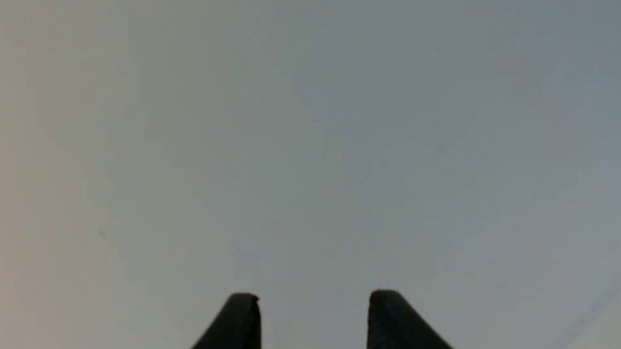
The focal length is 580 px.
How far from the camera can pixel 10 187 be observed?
584 mm

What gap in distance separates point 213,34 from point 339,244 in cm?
23.8

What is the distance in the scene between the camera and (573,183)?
559mm

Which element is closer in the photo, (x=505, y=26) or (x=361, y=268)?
(x=505, y=26)

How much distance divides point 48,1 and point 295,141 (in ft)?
0.884

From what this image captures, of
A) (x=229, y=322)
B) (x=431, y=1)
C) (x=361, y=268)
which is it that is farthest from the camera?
(x=361, y=268)

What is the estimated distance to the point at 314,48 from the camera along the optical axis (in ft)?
1.806

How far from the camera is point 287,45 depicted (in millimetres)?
551

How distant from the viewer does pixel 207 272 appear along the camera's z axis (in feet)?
1.916

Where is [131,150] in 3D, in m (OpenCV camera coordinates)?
(-0.178, -0.024, 0.572)

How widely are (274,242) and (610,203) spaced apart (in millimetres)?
322

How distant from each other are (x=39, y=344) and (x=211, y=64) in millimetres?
344

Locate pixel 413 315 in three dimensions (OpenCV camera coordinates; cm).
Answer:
(1.8, 2.5, 10.2)

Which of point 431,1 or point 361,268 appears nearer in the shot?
point 431,1

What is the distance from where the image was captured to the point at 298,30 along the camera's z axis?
548mm

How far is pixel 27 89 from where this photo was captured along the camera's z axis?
0.564 m

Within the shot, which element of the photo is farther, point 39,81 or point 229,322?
point 39,81

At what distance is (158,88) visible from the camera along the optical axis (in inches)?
22.07

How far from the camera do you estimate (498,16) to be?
1.775 ft

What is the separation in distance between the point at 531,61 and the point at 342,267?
10.39 inches

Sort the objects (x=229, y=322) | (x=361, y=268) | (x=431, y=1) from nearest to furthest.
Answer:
1. (x=229, y=322)
2. (x=431, y=1)
3. (x=361, y=268)

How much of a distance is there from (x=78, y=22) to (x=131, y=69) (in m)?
0.065

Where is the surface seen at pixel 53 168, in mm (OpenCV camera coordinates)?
(-259, -6, 579)
